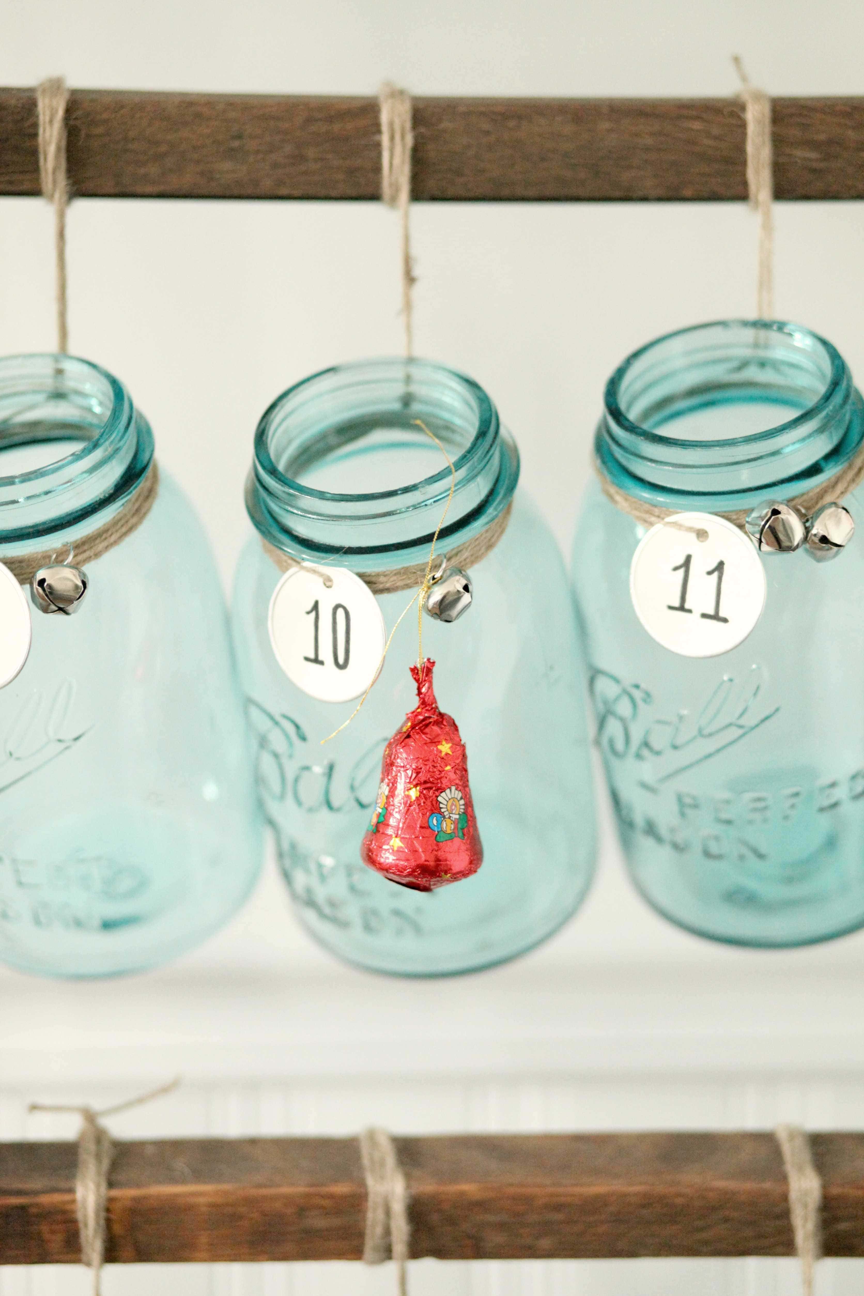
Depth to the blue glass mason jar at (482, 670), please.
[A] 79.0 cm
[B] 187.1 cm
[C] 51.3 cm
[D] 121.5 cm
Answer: [C] 51.3 cm
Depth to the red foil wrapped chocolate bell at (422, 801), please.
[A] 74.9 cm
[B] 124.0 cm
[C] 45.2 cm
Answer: [C] 45.2 cm
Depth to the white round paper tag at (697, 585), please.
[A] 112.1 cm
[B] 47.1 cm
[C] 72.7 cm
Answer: [B] 47.1 cm
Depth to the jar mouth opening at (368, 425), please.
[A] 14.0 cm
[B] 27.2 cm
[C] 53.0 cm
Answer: [C] 53.0 cm
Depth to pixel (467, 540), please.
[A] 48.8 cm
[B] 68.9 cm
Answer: [A] 48.8 cm
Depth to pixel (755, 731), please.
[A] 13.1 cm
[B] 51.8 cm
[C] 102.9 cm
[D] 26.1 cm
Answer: [B] 51.8 cm
